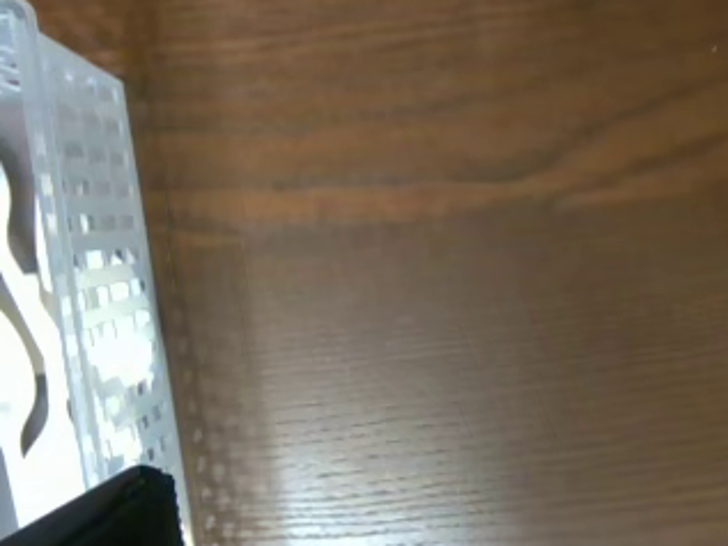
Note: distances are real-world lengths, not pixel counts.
The distance separating the spot at column 106, row 216 and the spot at column 637, row 76 is roughly 22.6 cm.
Along the camera's viewing axis, the spot at column 699, row 402 is 32.0 cm out.
The spot at column 274, row 324 sits 34.1 cm from the camera.
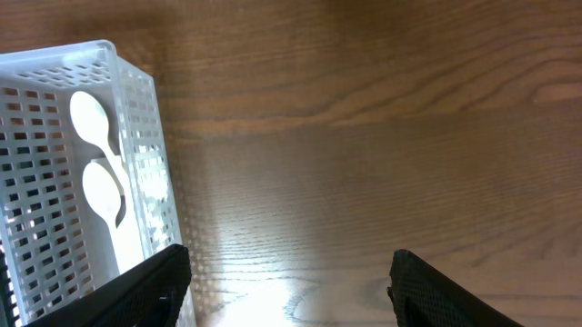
The distance separating the spot at column 432, row 226 and the spot at column 209, row 309 is roughly 27.6 cm.
Along the camera's viewing axis, the spot at column 71, row 266 is 30.6 cm out.
The spot at column 432, row 226 sits 33.4 cm from the camera.
